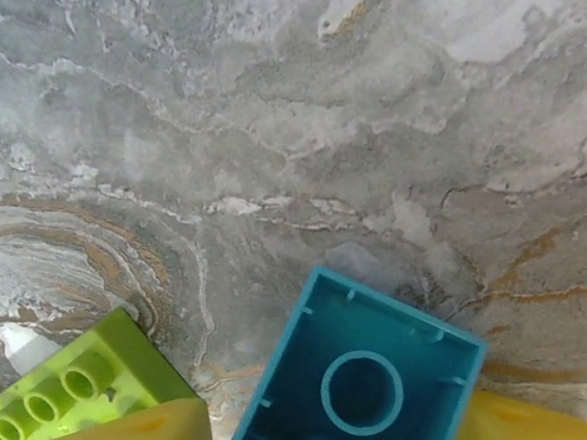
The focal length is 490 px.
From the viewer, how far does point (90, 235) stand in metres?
0.106

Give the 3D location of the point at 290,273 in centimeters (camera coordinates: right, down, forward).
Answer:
(0.0, 1.0, 9.3)

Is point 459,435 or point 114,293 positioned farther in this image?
point 114,293

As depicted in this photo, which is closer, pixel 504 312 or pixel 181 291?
pixel 504 312

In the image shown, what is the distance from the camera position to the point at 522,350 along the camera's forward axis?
8.3 centimetres

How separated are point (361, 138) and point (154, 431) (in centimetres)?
5.7

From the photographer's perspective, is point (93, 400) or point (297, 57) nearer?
point (297, 57)

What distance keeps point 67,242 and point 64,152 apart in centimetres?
2.1

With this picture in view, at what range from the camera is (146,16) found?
0.084 meters

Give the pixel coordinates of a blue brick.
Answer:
[355, 414]

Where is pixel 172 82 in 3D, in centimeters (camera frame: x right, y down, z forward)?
(-2.1, -2.4, 8.7)

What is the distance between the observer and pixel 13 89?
99mm

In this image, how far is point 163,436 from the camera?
74 mm

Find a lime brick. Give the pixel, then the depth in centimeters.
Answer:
(72, 395), 10.5 centimeters

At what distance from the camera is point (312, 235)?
89mm

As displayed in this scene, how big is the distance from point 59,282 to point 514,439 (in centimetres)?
9.9

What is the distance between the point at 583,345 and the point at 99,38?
0.099 m

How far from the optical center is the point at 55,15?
0.090 metres

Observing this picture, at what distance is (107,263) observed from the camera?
0.108 m
